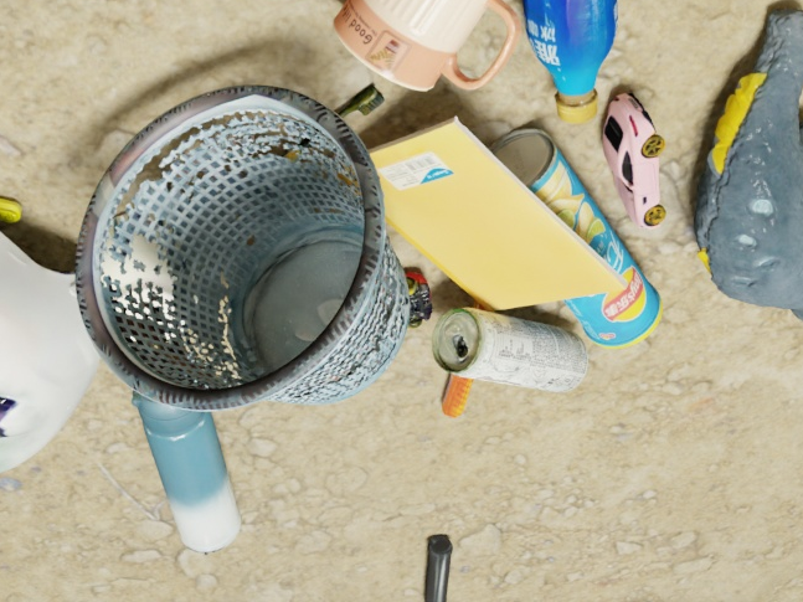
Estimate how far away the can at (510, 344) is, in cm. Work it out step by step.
Edges: (432, 336), (587, 367)
Real size parallel to the image plane: about 13.7 cm
Apparent size = sqrt((587 - 432)^2 + (367 - 336)^2) = 158 px
Focal length: about 1140 px
Distance from the camera = focal length * real size / apparent size = 1140 * 13.7 / 158 = 98.8 cm
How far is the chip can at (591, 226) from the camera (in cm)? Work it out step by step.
Edges: (500, 137), (640, 341)
Real size parallel to the image plane: about 20.2 cm
Apparent size = sqrt((640 - 500)^2 + (341 - 137)^2) = 247 px
Distance from the camera = focal length * real size / apparent size = 1140 * 20.2 / 247 = 93.2 cm
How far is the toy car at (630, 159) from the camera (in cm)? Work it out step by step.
Edges: (633, 94), (636, 224)
Real size parallel to the image plane: about 10.2 cm
Apparent size = sqrt((636 - 633)^2 + (224 - 94)^2) = 130 px
Distance from the camera = focal length * real size / apparent size = 1140 * 10.2 / 130 = 89.4 cm
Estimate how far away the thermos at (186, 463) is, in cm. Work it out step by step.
Edges: (159, 403), (211, 552)
Real size parallel to the image plane: about 14.7 cm
Apparent size = sqrt((211 - 159)^2 + (552 - 403)^2) = 158 px
Distance from the camera = focal length * real size / apparent size = 1140 * 14.7 / 158 = 106.1 cm
